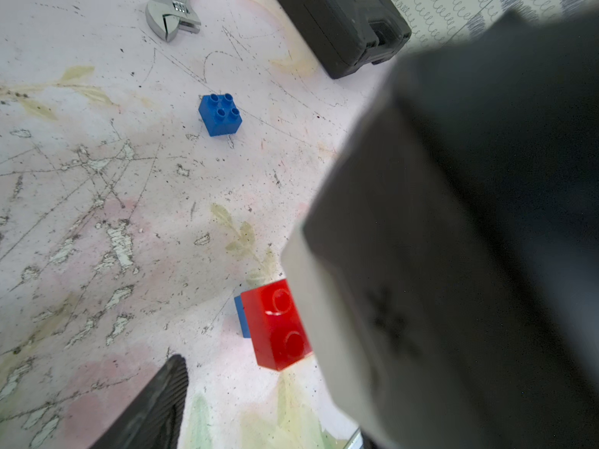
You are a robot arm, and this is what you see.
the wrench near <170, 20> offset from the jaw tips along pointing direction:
27.2 centimetres
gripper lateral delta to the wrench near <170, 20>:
Left by 10.5 centimetres
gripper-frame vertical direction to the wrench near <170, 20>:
Up
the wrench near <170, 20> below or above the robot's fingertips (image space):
Above
